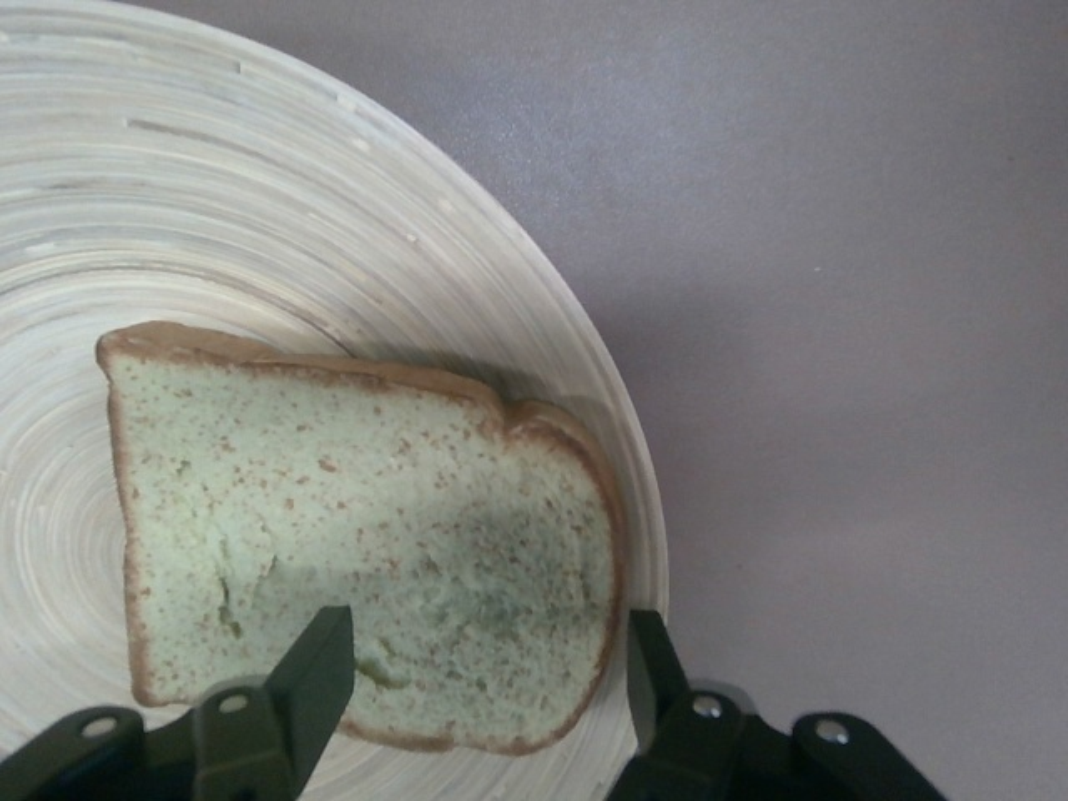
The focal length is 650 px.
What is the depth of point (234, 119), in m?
0.15
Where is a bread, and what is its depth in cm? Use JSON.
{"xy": [291, 484], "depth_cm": 17.0}
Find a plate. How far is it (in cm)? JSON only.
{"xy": [197, 179], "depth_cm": 16.2}
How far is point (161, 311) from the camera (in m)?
0.18
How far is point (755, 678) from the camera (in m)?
0.23
